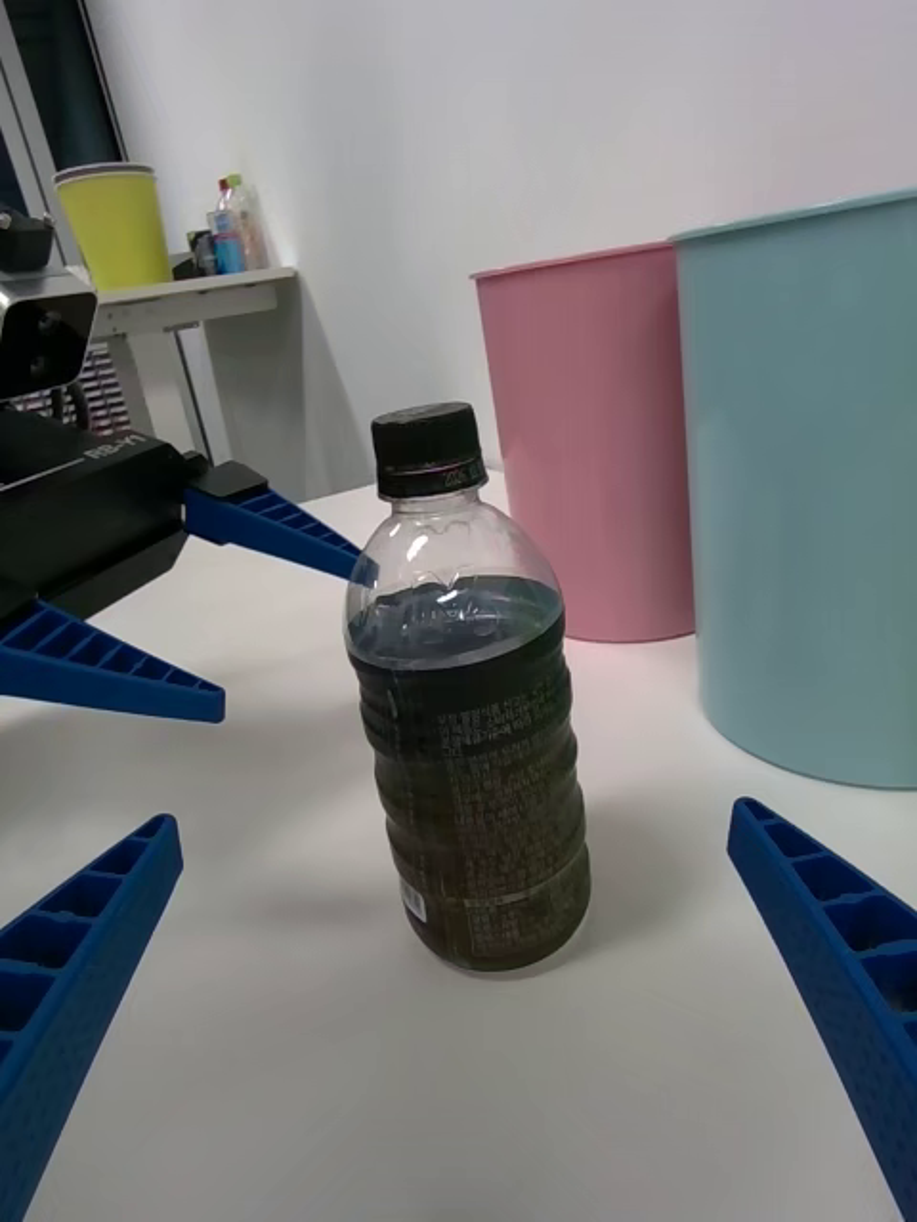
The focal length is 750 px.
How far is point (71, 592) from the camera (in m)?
0.28
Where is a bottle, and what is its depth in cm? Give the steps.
Pixel: (453, 638)
Edges: (361, 698), (568, 677)
Size in pixels = sqrt((568 - 361)^2 + (698 - 677)^2) = 208 px
Actual size ≈ 6.3 cm
Depth = focal length * actual size / size in pixels = 750 * 6.3 / 208 = 22.7 cm
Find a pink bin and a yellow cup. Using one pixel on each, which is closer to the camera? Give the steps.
Pink bin: at (587, 379), depth ≈ 40.0 cm
Yellow cup: at (119, 222), depth ≈ 151.0 cm
Compare the depths: 40.0 < 151.0
Answer: pink bin
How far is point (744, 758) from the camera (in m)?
0.34
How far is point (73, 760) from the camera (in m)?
0.43
